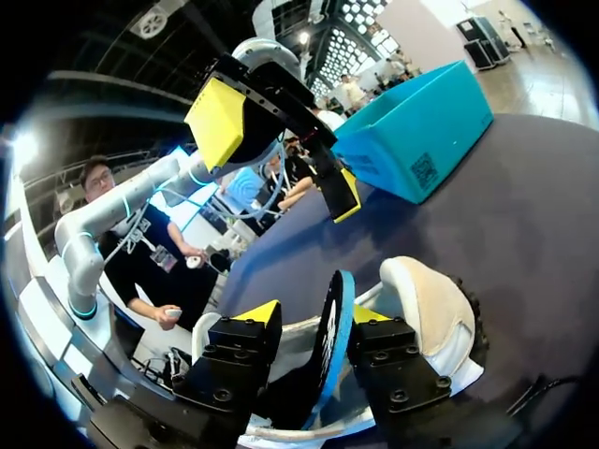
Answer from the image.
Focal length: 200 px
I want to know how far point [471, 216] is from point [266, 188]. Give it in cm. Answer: 261.5 cm
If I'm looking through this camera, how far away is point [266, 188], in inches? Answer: 102.4 in
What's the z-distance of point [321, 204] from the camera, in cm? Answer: 60.0 cm
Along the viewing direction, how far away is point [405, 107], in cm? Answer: 21.3 cm
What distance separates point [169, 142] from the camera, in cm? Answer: 484.2 cm
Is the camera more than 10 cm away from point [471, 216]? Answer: Yes
